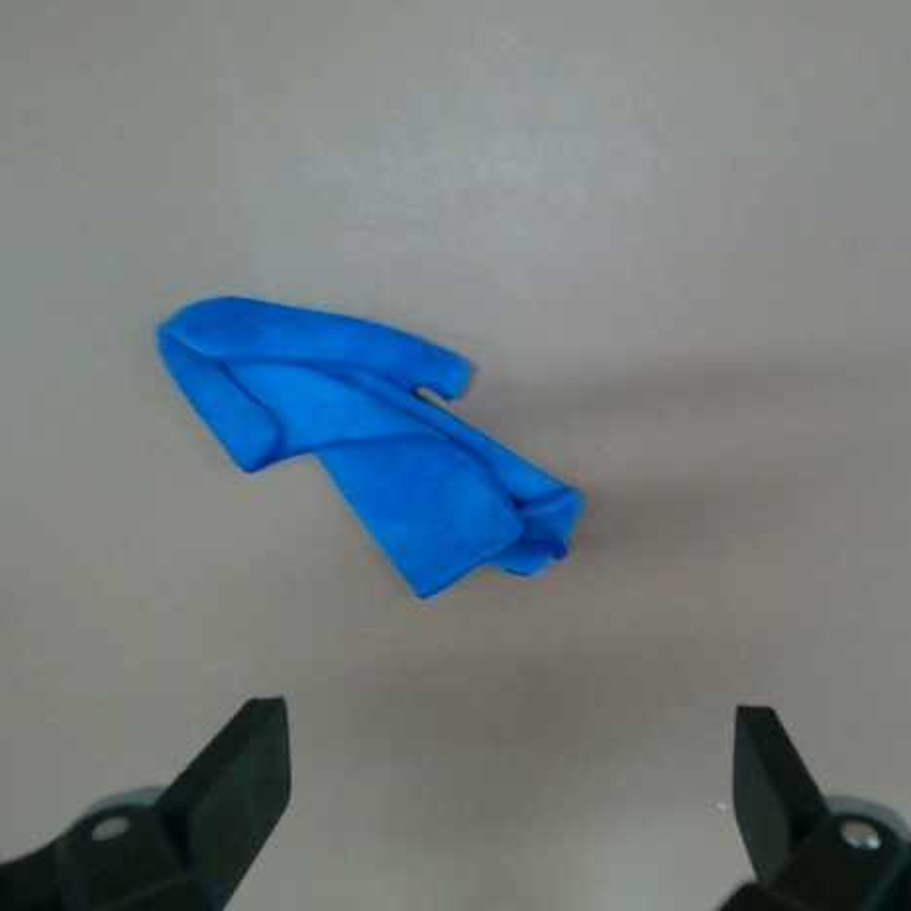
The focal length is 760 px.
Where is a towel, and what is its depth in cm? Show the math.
Location: (285, 381)
Edges: (198, 303), (554, 558)
Span in the image = √((554 − 198)² + (558 − 303)²) = 438 px
Physical span ≈ 27.2 cm
Depth = focal length × physical span ÷ span in the image = 760 × 27.2 ÷ 438 = 47.2 cm
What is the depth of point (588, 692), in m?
0.54
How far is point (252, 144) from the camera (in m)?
0.46
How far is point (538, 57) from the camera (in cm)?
44.9
